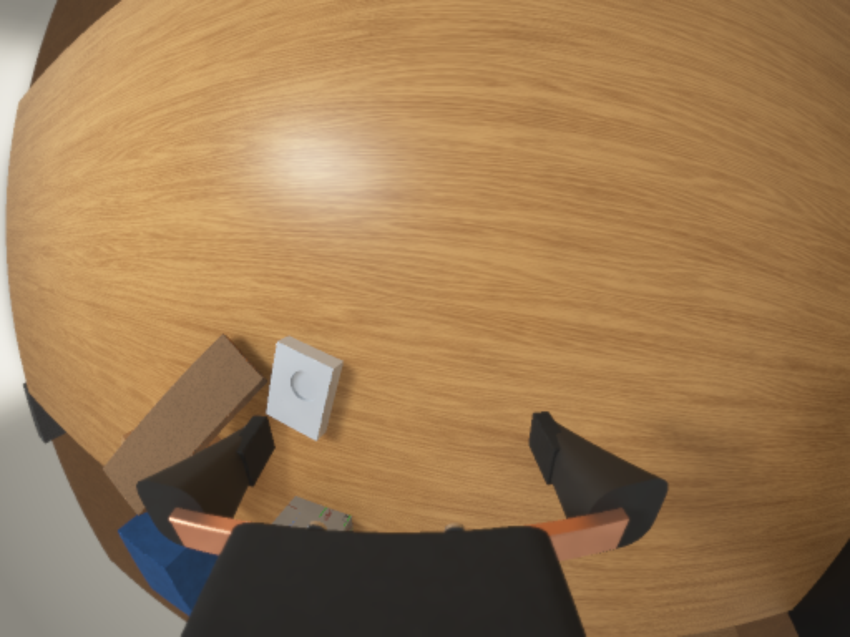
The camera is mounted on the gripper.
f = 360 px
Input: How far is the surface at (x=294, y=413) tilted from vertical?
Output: About 90 degrees.
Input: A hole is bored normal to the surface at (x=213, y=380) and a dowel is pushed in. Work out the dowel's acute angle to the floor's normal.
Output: About 39 degrees.
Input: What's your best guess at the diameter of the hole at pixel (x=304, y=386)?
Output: About 2.7cm.
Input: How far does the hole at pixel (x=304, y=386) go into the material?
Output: About 0.4cm.
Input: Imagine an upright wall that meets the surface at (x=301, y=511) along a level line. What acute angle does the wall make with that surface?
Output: About 0 degrees.
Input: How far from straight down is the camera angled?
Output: About 19 degrees.
